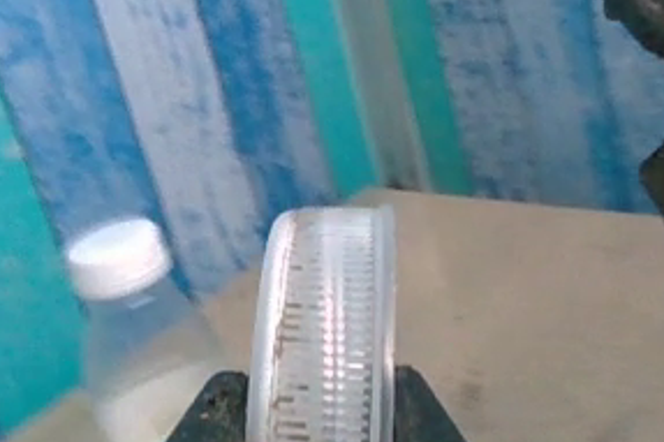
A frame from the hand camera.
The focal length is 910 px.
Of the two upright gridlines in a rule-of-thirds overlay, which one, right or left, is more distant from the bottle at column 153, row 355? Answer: right
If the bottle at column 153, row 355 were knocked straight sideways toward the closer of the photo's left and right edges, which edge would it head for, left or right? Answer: left
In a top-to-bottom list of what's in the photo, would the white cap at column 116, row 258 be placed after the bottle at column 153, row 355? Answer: no
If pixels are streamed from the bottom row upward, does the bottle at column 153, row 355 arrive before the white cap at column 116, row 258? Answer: yes
